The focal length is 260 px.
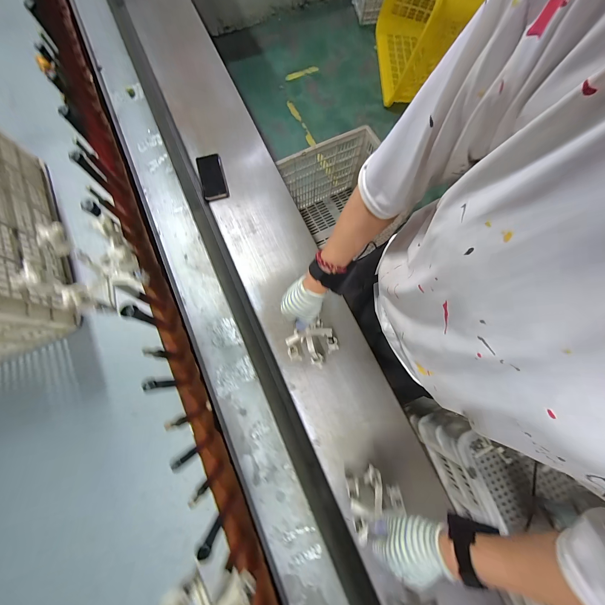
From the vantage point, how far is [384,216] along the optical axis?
35.5 centimetres

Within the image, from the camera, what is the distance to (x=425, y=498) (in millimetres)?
552

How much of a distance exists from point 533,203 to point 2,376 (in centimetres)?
84.1

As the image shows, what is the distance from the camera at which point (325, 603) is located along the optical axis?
0.421 meters

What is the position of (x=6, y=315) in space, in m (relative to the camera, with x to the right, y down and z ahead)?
(-0.470, 0.021, 0.407)

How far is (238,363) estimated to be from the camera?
0.517 meters

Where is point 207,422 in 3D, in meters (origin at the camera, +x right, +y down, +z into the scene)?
(-0.175, 0.220, 0.471)

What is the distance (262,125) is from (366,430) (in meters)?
1.624

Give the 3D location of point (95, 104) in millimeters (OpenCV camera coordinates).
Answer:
(-502, -481, 623)

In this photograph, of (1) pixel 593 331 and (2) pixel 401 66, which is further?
(2) pixel 401 66

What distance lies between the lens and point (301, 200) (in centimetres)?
144.4

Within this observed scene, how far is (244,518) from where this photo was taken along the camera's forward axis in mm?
440

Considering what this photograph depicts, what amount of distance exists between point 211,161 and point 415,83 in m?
1.396

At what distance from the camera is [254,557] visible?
415 mm

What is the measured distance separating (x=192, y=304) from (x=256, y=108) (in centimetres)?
140.9

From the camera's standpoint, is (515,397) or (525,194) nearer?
(525,194)

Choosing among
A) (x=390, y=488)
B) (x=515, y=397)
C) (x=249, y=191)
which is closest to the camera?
(x=515, y=397)

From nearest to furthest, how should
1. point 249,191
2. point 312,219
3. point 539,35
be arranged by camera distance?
point 539,35 < point 249,191 < point 312,219

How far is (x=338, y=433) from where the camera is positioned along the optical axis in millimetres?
637

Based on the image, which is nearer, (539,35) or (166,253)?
(539,35)

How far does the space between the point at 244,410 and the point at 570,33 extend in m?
0.558

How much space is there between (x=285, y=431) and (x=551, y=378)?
0.558 m

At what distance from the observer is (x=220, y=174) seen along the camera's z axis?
32.48 inches
